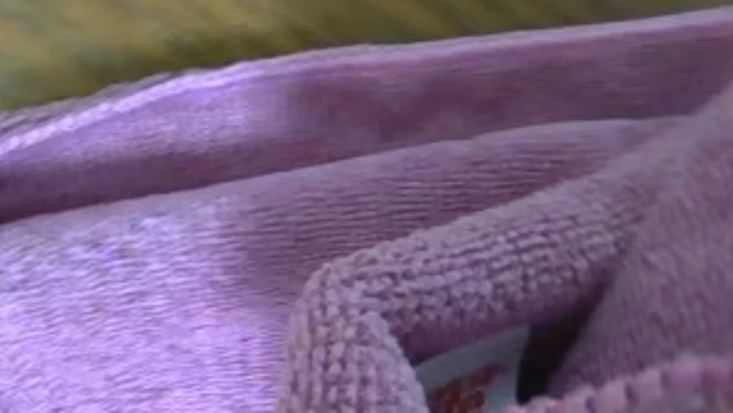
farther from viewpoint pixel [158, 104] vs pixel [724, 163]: Pixel [158, 104]
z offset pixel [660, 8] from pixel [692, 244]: 0.055 m
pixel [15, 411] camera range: 0.125 m
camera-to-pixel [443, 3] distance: 0.148 m
